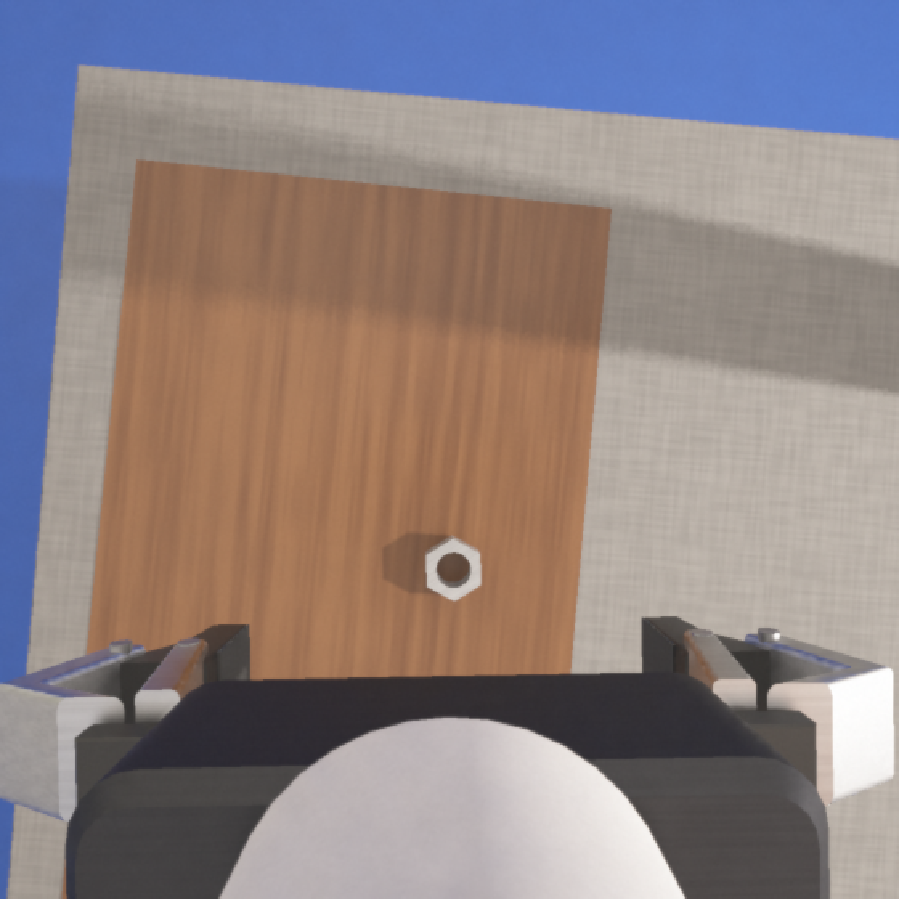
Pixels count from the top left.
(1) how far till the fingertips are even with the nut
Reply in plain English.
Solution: Around 5.2 inches forward.
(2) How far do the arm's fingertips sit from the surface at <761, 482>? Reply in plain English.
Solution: roughly 8.7 inches
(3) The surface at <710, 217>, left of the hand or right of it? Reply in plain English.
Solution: Hmm, right.
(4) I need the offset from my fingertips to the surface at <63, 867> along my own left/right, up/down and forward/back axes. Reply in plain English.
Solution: Head 7.3 inches left, 5.9 inches down and 5.4 inches forward.
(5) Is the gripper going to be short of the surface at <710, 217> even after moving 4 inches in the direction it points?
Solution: yes
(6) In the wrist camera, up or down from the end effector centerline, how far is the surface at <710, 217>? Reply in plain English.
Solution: Shift 6.7 inches up to line up.
